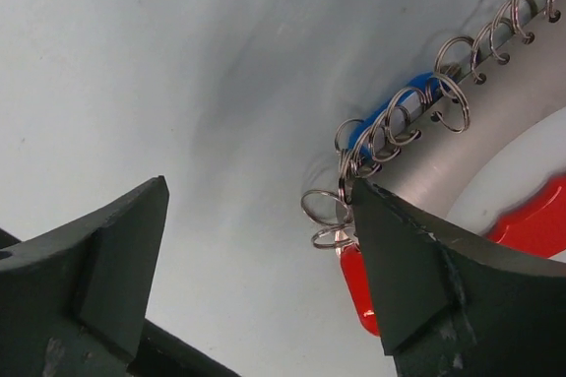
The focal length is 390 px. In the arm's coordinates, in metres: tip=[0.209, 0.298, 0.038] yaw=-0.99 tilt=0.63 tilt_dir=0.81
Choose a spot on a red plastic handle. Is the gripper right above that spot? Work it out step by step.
Red plastic handle: at (538, 228)
Going straight down, the gripper lands at: (267, 167)
Error right in the picture: about 0.114 m
Error up in the picture: about -0.022 m
Picture right, in the arm's axes = (cos(yaw), sin(yaw)) = (cos(-0.99), sin(-0.99)) = (0.549, -0.836)
Picture up, in the arm's axes = (-sin(yaw), cos(yaw)) = (0.836, 0.549)
Move = error right * picture right + error up * picture up = 0.114 * (0.549, -0.836) + (-0.022) * (0.836, 0.549) = (0.044, -0.107) m
Target = tip + move = (0.209, 0.298) + (0.044, -0.107) = (0.253, 0.191) m
Length of the move = sqrt(0.044^2 + (-0.107)^2) = 0.116 m
Lined up (within 0.02 m)? 0.116 >= 0.02, so no
